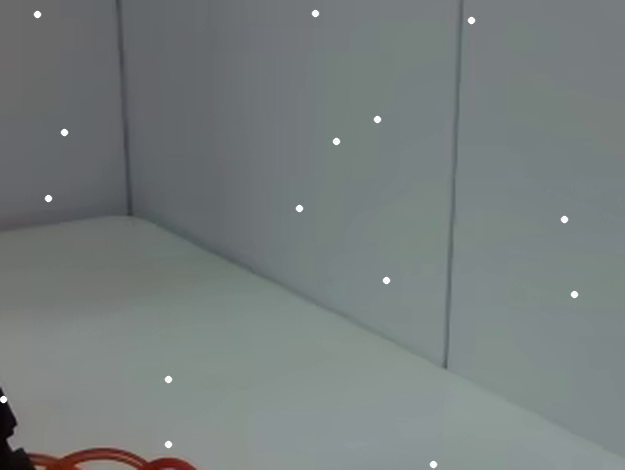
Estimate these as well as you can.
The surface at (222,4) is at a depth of 77.8 cm.
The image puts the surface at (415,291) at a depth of 66.0 cm.
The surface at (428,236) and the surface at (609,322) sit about 13.1 cm from each other.
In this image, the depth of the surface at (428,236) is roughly 64.2 cm.
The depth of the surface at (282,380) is 63.7 cm.
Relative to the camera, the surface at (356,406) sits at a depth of 60.6 cm.
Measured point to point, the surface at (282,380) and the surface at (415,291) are 8.9 cm apart.
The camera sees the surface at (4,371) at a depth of 65.5 cm.
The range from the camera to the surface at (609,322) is 54.1 cm.
